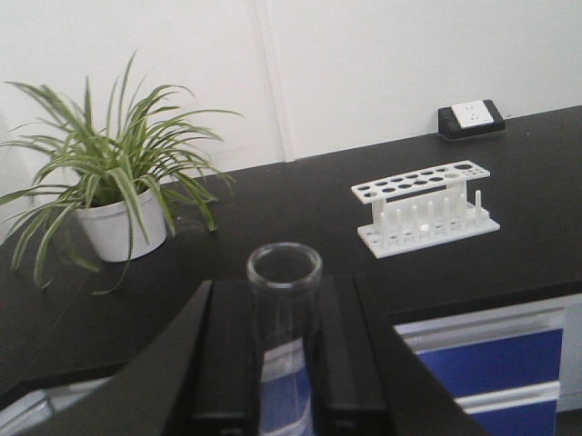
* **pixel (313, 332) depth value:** 94 mm
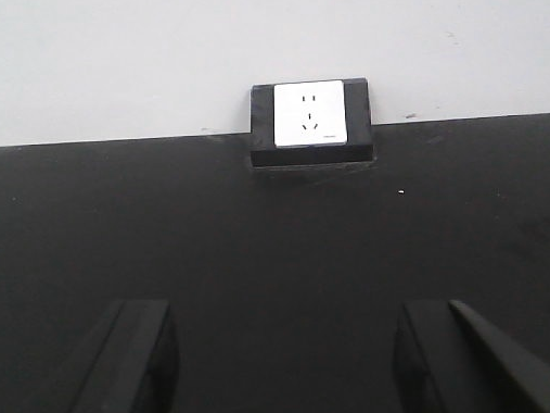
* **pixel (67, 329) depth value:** 484 mm
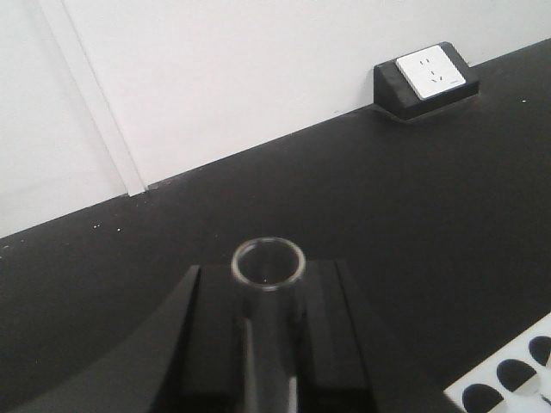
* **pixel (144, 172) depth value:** 656 mm
